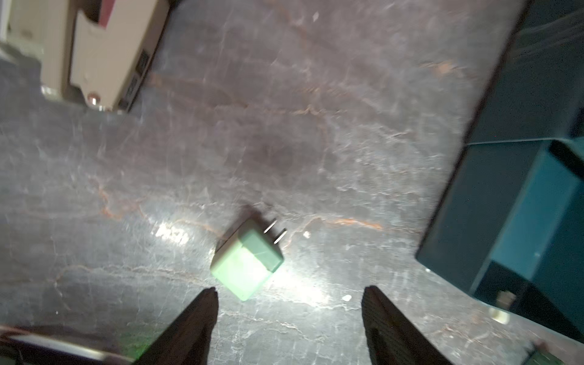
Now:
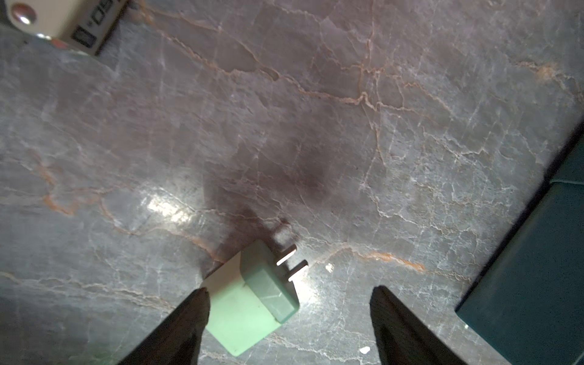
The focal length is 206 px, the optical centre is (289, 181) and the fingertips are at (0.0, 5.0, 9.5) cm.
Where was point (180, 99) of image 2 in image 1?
[184, 130]
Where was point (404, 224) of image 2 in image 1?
[358, 194]
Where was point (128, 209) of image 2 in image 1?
[157, 210]
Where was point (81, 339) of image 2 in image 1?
[134, 309]
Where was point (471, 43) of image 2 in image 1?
[382, 58]
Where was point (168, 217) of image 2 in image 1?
[184, 212]
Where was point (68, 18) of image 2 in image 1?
[117, 96]
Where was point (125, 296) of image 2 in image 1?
[161, 273]
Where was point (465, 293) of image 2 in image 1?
[420, 242]
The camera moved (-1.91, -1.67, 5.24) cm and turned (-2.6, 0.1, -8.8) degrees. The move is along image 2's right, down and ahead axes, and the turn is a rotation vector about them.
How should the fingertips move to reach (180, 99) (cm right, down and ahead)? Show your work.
Same point in image 1: (184, 130)
Lens distortion: small, but non-square pixels can throw off triangulation
Depth by eye ~ 11.0 cm
Right of the camera ~ -5.8 cm
Down from the camera ~ -4.1 cm
From the fingertips = (right, down, depth) - fingertips = (-5.8, -4.1, 11.0) - (0.0, 5.0, 9.5) = (-5.8, -9.1, 1.5) cm
Would the fingertips close on that exact spot? no
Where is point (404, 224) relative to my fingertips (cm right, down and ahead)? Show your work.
Same point in image 1: (358, 194)
Lens distortion: small
Corrected for the turn = (358, 194) rotated by (2.6, -0.1, 8.8) degrees = (355, 195)
Disparity in x = 355 - 404 = -49 px
Pixels from centre = 355 - 289 = 66 px
Depth = (focal length * move right - pixels from centre * move ahead) / disparity = (206 * (-1.91) - 66 * 5.24) / (-49) = (-393.46 - 345.84) / (-49) = -739.3 / (-49) = 15.1 cm
Right of the camera ~ 8.4 cm
Down from the camera ~ 3.0 cm
From the fingertips = (right, down, depth) - fingertips = (8.4, 3.0, 15.1) - (0.0, 5.0, 9.5) = (8.4, -2.0, 5.6) cm
Would the fingertips close on that exact spot? no
